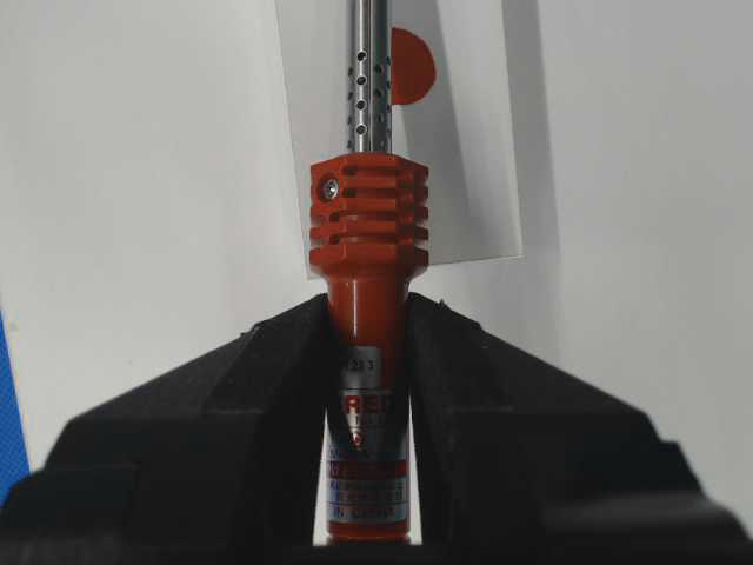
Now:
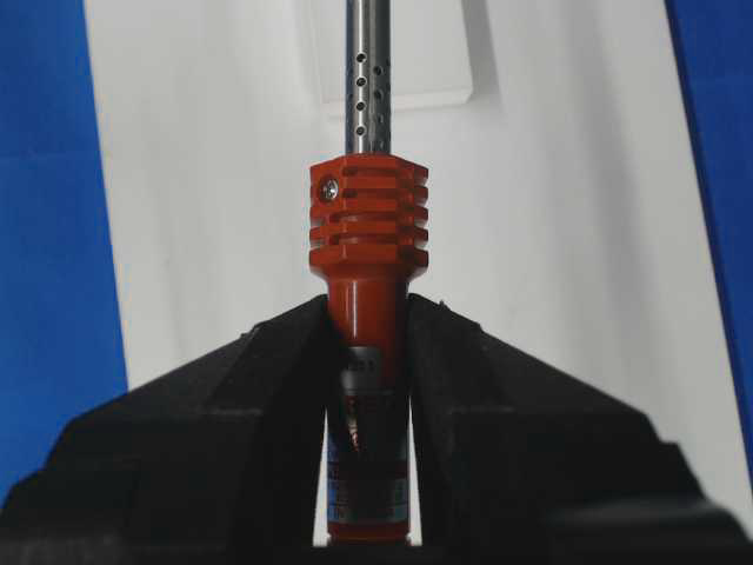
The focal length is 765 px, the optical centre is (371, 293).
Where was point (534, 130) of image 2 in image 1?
[602, 286]
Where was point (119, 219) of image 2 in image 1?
[37, 415]
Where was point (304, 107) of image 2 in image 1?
[284, 256]
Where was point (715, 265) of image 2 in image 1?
out of view
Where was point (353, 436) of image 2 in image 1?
moved
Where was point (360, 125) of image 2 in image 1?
moved
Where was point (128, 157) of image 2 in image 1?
[45, 328]
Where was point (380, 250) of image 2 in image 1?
moved
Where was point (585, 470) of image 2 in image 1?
on the gripper
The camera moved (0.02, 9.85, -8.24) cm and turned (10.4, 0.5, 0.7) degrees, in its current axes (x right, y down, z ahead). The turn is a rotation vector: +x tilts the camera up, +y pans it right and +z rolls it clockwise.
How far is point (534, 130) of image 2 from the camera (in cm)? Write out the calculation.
Match in image 1: (602, 286)
Lens distortion: small
With the camera's turn undone = (602, 286) rotated by (-10.4, -0.5, -0.7) degrees = (599, 423)
Parallax in y = 423 - 130 = 293 px
Pixels from centre = 423 - 293 = 130 px
Depth = (focal length * move down - pixels from centre * move ahead) / parallax = (765 * 9.85 - 130 * (-8.24)) / 293 = (7535.25 - (-1071.2)) / 293 = 8606.45 / 293 = 29.4 cm
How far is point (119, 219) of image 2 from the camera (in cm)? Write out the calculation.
Match in image 1: (37, 415)
Lens distortion: small
With the camera's turn undone = (37, 415) rotated by (-10.4, -0.5, -0.7) degrees = (15, 569)
Parallax in y = 569 - 219 = 350 px
Pixels from centre = 569 - 293 = 276 px
Depth = (focal length * move down - pixels from centre * move ahead) / parallax = (765 * 9.85 - 276 * (-8.24)) / 350 = (7535.25 - (-2274.24)) / 350 = 9809.49 / 350 = 28.0 cm
